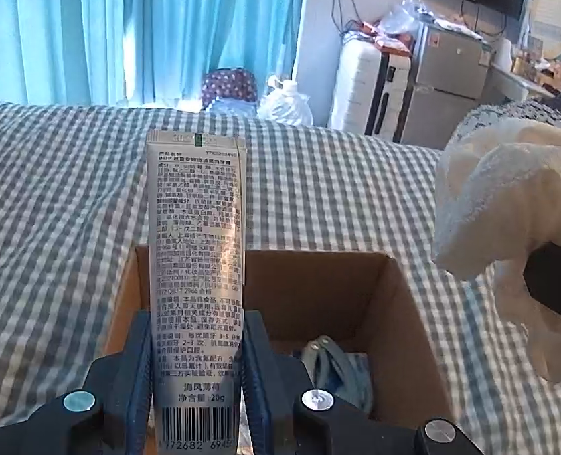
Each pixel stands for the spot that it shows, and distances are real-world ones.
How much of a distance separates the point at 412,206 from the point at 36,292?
485mm

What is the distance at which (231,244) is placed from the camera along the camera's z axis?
0.378 ft

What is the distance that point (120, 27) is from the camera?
184.7 centimetres

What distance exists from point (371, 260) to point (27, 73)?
45.73 inches

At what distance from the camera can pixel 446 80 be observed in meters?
1.84

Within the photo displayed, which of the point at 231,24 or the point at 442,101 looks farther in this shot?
the point at 231,24

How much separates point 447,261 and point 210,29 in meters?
2.33

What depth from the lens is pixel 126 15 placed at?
1889 mm

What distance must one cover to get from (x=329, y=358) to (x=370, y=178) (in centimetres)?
32.8

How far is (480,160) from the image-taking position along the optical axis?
4.57 inches

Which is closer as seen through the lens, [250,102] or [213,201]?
[213,201]

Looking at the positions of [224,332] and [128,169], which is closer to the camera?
[224,332]

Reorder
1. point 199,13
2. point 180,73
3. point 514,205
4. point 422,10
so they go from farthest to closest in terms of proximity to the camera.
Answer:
point 180,73 → point 199,13 → point 422,10 → point 514,205

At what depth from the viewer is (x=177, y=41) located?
210.6cm

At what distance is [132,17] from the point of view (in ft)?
6.30

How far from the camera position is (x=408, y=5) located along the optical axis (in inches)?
72.55

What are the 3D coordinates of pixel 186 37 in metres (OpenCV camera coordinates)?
(-0.493, -1.077, 2.107)

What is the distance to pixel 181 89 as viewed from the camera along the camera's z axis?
2285mm

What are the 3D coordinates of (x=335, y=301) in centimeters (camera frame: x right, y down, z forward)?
(5.0, 6.5, 36.3)

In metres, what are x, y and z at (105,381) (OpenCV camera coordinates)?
(-0.038, 0.036, 0.083)

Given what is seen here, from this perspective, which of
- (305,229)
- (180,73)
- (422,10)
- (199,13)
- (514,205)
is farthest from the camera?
(180,73)

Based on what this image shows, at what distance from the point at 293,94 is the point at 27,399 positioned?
1599mm

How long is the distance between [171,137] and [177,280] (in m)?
0.05
